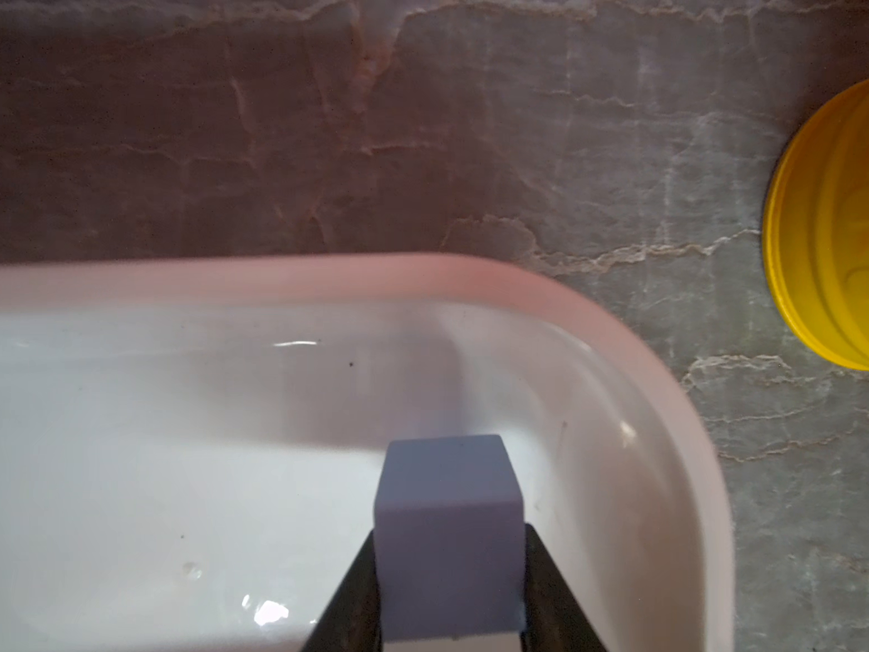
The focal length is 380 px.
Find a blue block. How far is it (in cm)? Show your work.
Position in the image: (451, 539)
Edge pixels: (374, 542), (524, 532)
Span in pixels = sqrt((524 - 374)^2 + (542 - 532)^2) = 150 px
Real span: about 3.0 cm
Distance = focal length * real span / span in pixels = 380 * 3.0 / 150 = 7.6 cm
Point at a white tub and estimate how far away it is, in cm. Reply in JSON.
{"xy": [165, 413], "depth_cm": 11.0}
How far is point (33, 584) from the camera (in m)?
0.112
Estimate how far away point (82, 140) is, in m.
0.104
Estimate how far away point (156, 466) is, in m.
0.111
